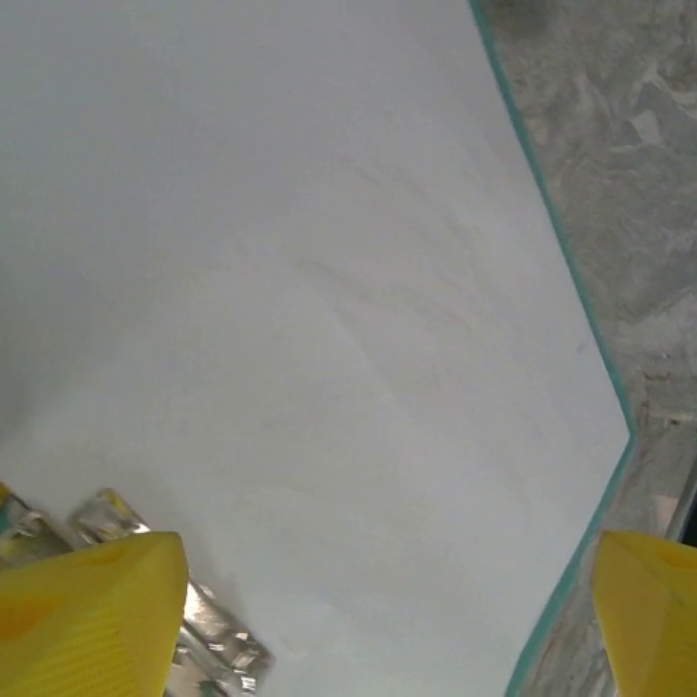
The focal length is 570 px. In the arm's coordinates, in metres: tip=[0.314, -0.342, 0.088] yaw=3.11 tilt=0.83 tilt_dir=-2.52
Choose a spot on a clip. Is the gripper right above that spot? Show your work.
Clip: pixel (217, 630)
Going straight down, the gripper lands at: (210, 490)
Error right in the image: about 0.002 m
Error up in the image: about -0.037 m
Image right, in the arm's axes = (cos(yaw), sin(yaw)) = (cos(3.11), sin(3.11)) = (-1.000, 0.032)
Image up, in the arm's axes = (-sin(yaw), cos(yaw)) = (-0.032, -1.000)
Move = error right * image right + error up * image up = 0.002 * (-1.000, 0.032) + (-0.037) * (-0.032, -1.000) = (-0.001, 0.037) m
Target = tip + move = (0.314, -0.342) + (-0.001, 0.037) = (0.313, -0.305) m
Distance to move = sqrt((-0.001)^2 + 0.037^2) = 0.037 m
Lined up (within 0.02 m)? 0.037 >= 0.02, so no
